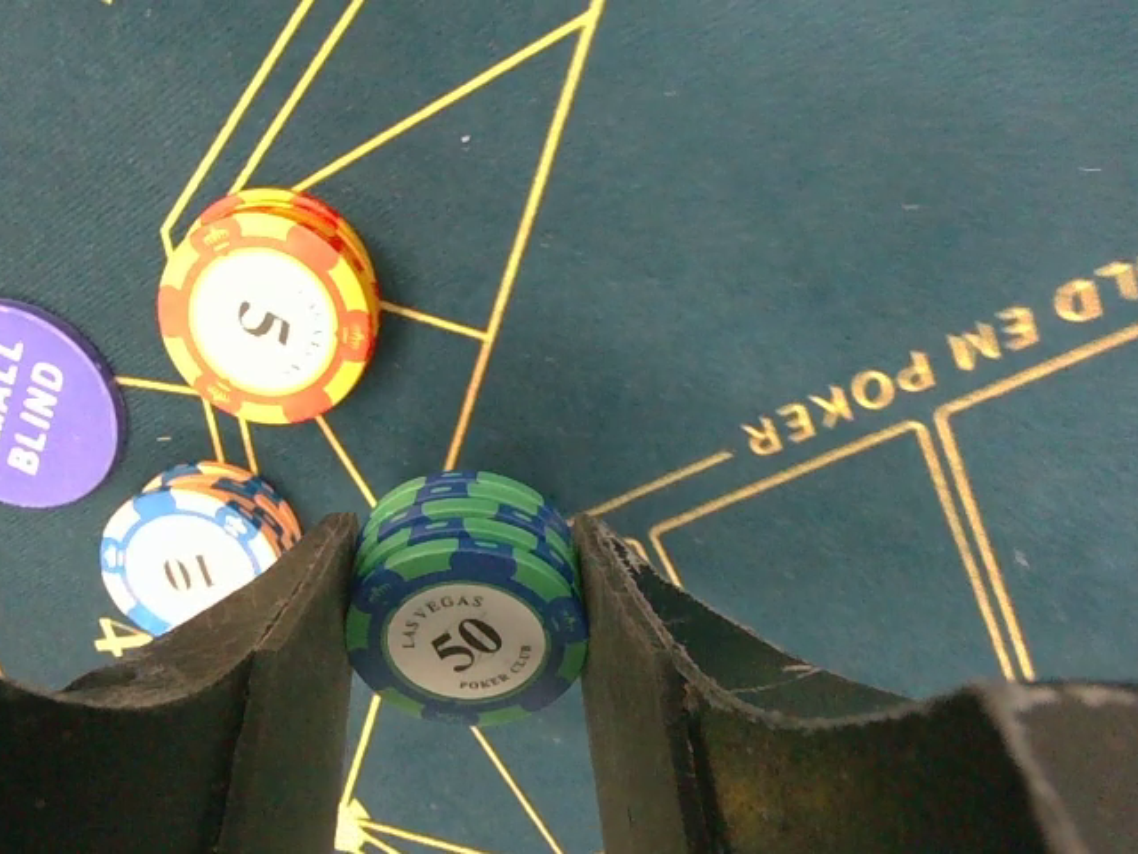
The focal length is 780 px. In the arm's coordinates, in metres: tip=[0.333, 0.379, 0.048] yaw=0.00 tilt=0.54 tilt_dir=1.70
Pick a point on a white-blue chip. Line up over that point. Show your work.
White-blue chip: at (185, 550)
Spot straight below the gripper: (465, 574)
Gap right in the image ≈ -0.060 m
Gap up in the image ≈ -0.002 m
Image right, in the arm's axes = (cos(yaw), sin(yaw)) = (cos(0.00), sin(0.00)) = (1.000, 0.000)
Image up, in the arm's axes = (-sin(yaw), cos(yaw)) = (0.000, 1.000)
Move = gap right · image right + gap up · image up = -0.060 · (1.000, 0.000) + (-0.002) · (0.000, 1.000) = (-0.060, -0.002) m
New position = tip + move = (0.333, 0.379) + (-0.060, -0.002) = (0.273, 0.377) m
Distance to move = √((-0.060)² + (-0.002)²) = 0.060 m
Lined up before moving (within 0.02 m)? 0.060 ≥ 0.02, so no
